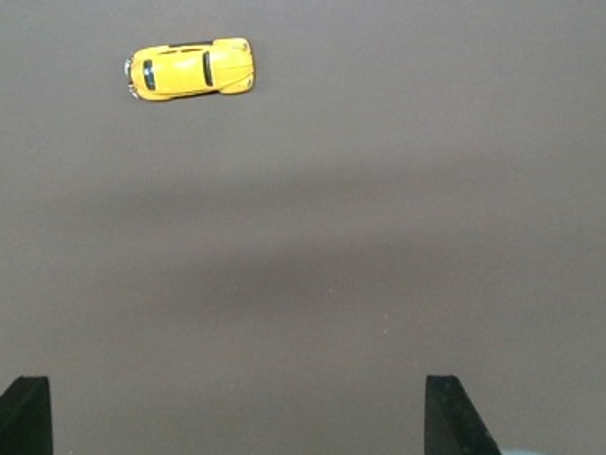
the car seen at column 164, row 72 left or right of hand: left
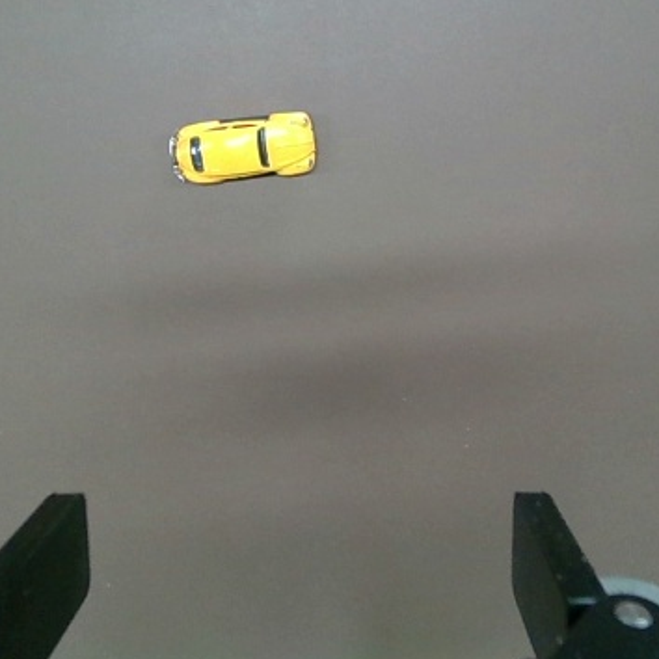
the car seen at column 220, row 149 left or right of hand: left
